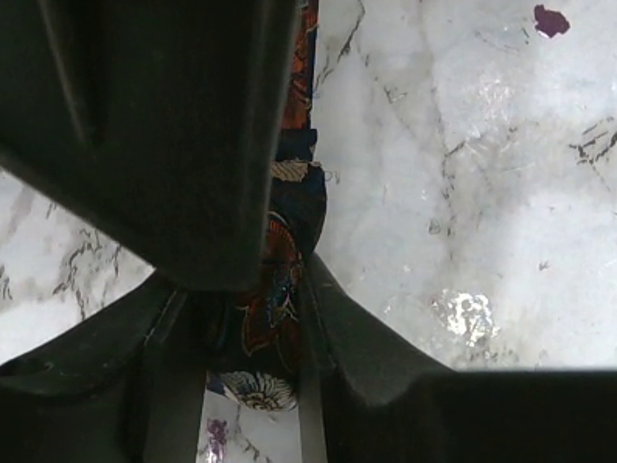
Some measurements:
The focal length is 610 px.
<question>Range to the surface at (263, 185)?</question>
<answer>Roughly 81mm from the viewpoint.</answer>
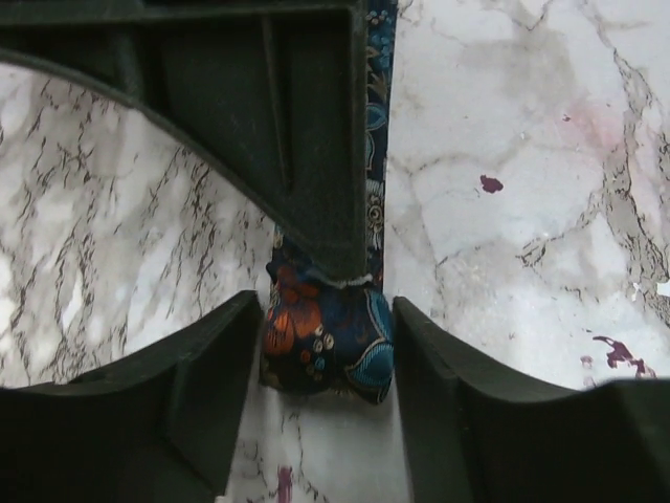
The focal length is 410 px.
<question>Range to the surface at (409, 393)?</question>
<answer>Roughly 108mm from the viewpoint.</answer>
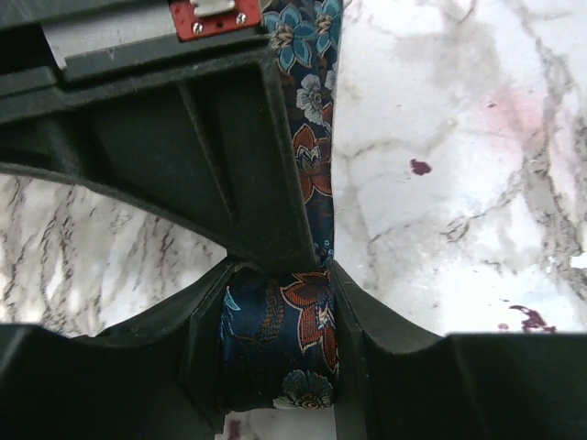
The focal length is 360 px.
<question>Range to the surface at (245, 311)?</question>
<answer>Roughly 109mm from the viewpoint.</answer>
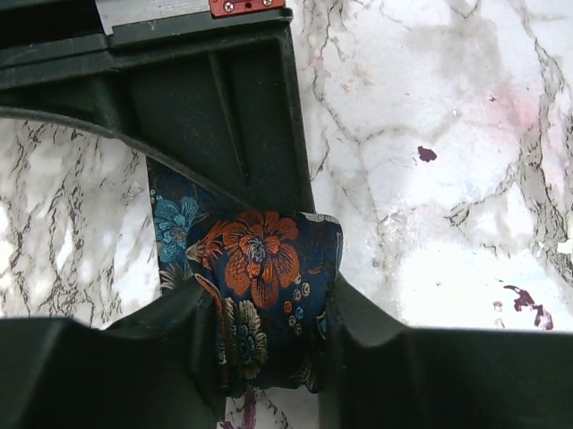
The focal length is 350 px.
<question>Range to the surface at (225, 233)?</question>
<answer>Roughly 107mm from the viewpoint.</answer>
